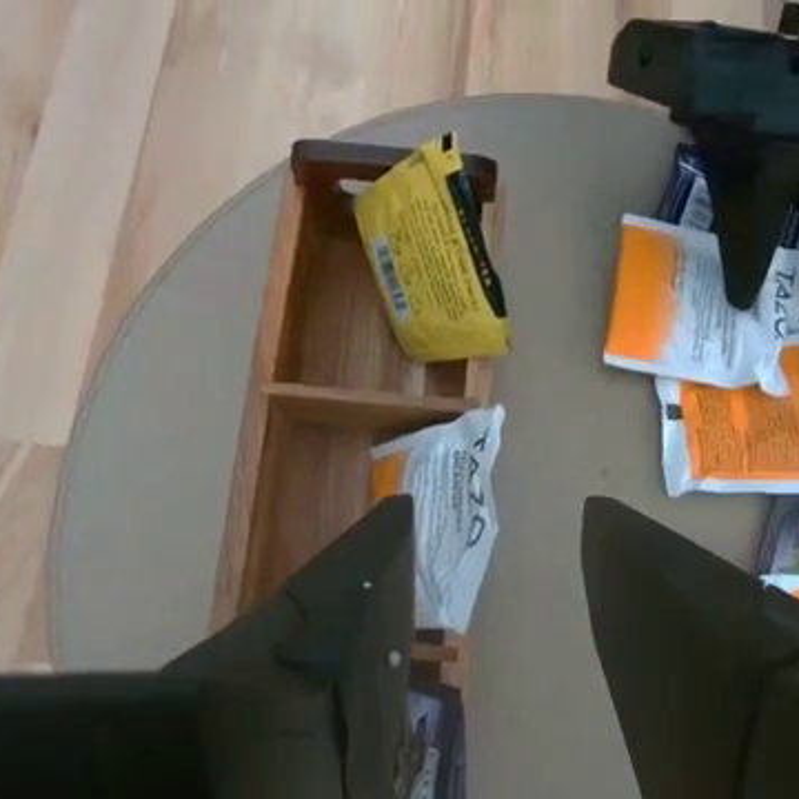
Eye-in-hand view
Starting from the middle of the photo, should the arm slide left or right to touch the orange-white packet at (744, 447)? Right
With y growing downward, would a filter keeping objects whose y is greater than the y of the orange-white packet at (744, 447) keep the yellow packet at (418, 209)? No
If the image were displayed upside down on a monitor, which of the yellow packet at (418, 209) or the orange-white packet at (744, 447) would a viewer see further down the screen? The yellow packet
To spot the orange-white packet at (744, 447) near the beginning of an edge-to-edge sweep of the photo, should the sweep begin at the right or left edge? Right
If the left half of the photo were blacked out, could you still see the white Tazo packet at (684, 336)? Yes
